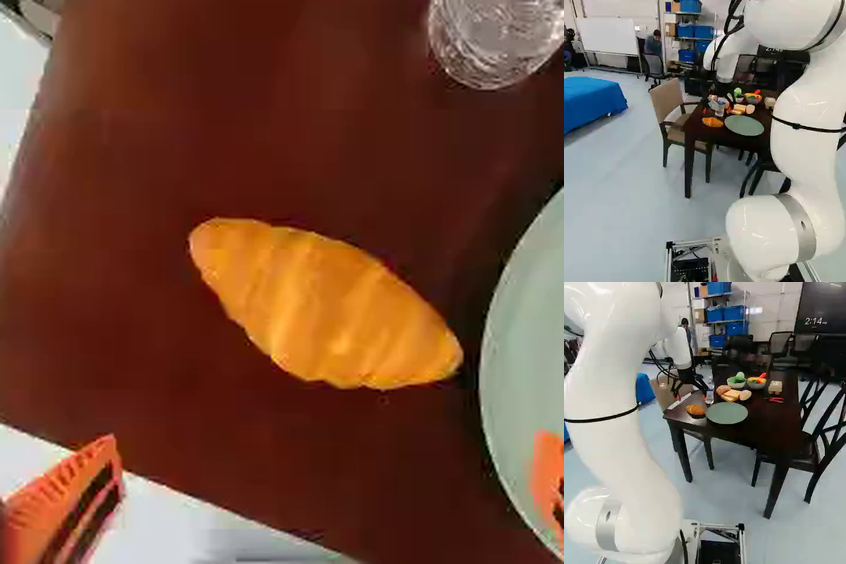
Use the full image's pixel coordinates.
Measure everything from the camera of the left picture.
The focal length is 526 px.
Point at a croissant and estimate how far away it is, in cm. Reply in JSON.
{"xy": [326, 309], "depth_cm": 23.7}
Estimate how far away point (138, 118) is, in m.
0.274
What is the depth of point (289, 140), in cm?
27.5
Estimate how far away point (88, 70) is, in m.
0.271
